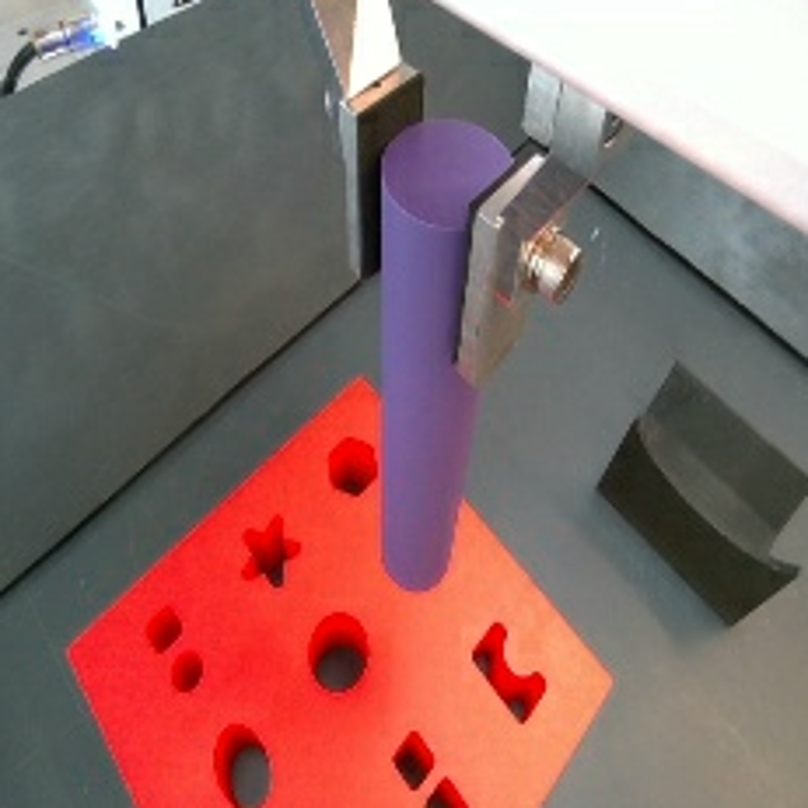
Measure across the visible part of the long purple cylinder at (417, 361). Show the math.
Real size ≈ 15.5 cm
Edge pixels: (386, 568), (453, 122)
Size in the image = √((453 - 386)² + (568 - 122)²) = 451 px
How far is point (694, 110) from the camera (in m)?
0.065
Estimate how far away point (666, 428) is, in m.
0.456
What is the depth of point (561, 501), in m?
0.432
